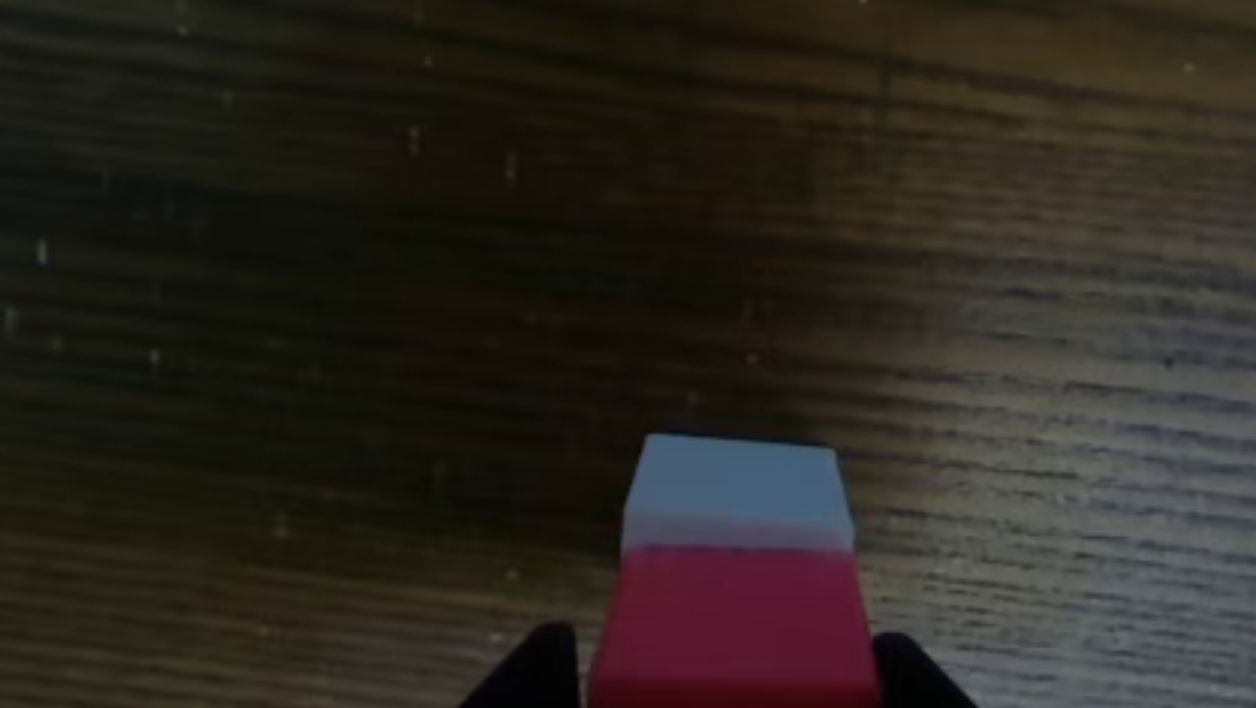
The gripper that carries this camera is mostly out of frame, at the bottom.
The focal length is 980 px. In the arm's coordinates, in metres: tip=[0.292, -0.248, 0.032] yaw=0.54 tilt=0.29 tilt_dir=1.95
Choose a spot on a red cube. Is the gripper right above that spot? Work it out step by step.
Red cube: pixel (730, 631)
Where the gripper would land: (709, 692)
Error right in the picture ≈ 0.002 m
Error up in the picture ≈ 0.009 m
Picture right, in the arm's axes = (cos(yaw), sin(yaw)) = (cos(0.54), sin(0.54)) = (0.858, 0.514)
Picture up, in the arm's axes = (-sin(yaw), cos(yaw)) = (-0.514, 0.858)
Move = error right × picture right + error up × picture up = 0.002 × (0.858, 0.514) + 0.009 × (-0.514, 0.858) = (-0.003, 0.009) m
New position = tip + move = (0.292, -0.248) + (-0.003, 0.009) = (0.289, -0.239) m
Length of the move = √((-0.003)² + 0.009²) = 0.009 m
Lined up (within 0.02 m)? 0.009 < 0.02, so yes
